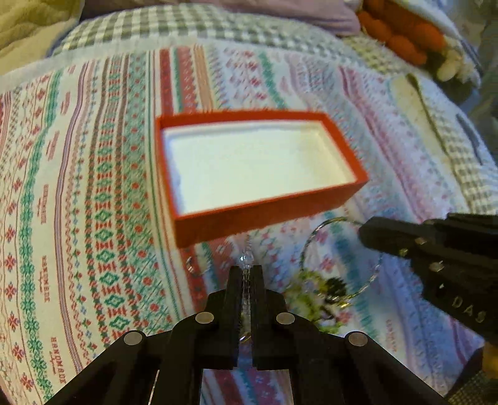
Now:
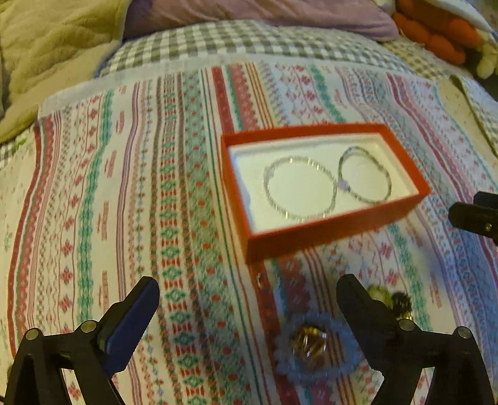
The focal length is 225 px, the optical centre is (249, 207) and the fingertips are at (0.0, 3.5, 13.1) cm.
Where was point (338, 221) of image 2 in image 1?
[268, 205]
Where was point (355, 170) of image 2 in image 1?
[292, 156]
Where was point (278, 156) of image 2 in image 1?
[214, 140]
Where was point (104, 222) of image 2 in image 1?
[43, 205]
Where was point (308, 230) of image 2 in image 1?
[237, 213]
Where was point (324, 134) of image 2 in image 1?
[264, 119]
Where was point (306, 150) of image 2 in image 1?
[244, 134]
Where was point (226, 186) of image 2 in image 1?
[160, 168]
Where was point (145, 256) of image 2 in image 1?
[80, 240]
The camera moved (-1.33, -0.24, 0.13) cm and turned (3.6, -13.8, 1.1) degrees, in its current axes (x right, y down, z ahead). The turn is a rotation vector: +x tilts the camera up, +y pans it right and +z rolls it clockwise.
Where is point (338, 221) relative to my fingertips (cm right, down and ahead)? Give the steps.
Match in image 1: (268, 205)
Lens distortion: too large to triangulate
Depth by eye ≈ 15.7 cm
Right of the camera ≈ 6.6 cm
Down from the camera ≈ 1.0 cm
Offset = (right, down, depth) - fingertips = (6.6, 1.0, 15.7) - (0.0, 3.5, 13.1) = (6.6, -2.5, 2.6) cm
Is that point where the fingertips would close? no
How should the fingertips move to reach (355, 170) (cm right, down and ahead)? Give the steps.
Match in image 1: (292, 156)
Lens distortion: too large to triangulate
Depth by eye ≈ 19.2 cm
Right of the camera ≈ 9.9 cm
Down from the camera ≈ -3.5 cm
Offset = (right, down, depth) - fingertips = (9.9, -3.5, 19.2) - (0.0, 3.5, 13.1) = (9.9, -7.0, 6.1) cm
Is that point where the fingertips would close? no
